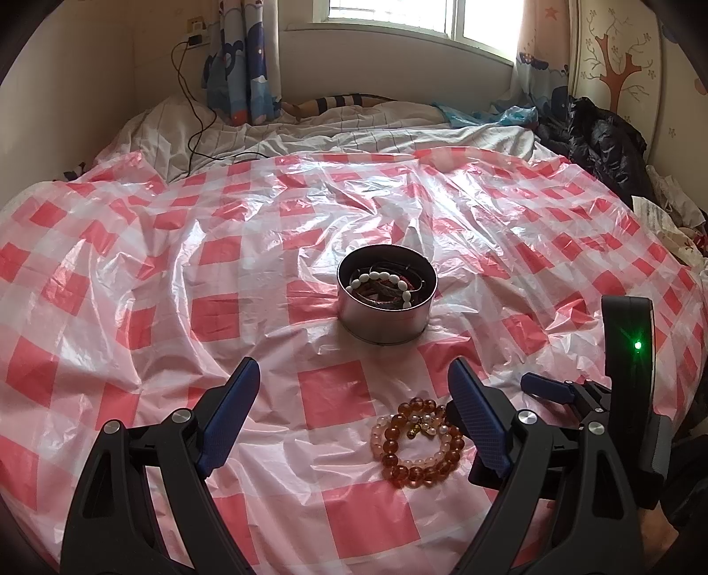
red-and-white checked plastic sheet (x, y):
column 177, row 287
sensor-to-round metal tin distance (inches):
9.1
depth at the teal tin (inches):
not visible
